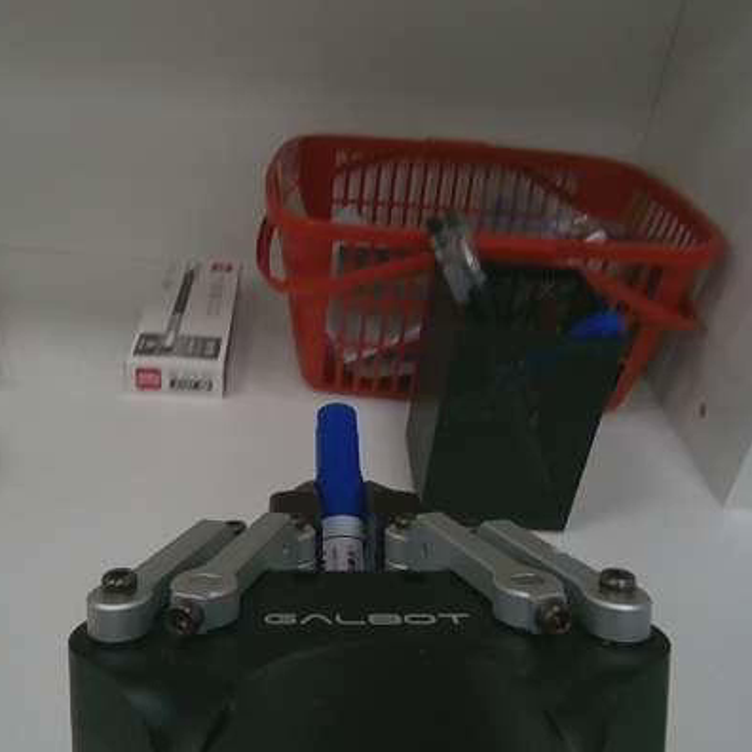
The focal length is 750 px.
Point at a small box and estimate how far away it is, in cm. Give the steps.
Location: (181, 344)
Endpoints: (141, 320), (229, 332)
Apparent size = √((229 - 141)² + (332 - 320)²) = 89 px
True size ≈ 5.7 cm
Distance = focal length × true size / apparent size = 750 × 5.7 / 89 = 48.0 cm
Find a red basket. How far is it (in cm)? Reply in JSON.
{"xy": [354, 202], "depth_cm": 53.8}
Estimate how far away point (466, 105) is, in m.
0.520
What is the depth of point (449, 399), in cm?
31.9
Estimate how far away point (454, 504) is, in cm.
34.8
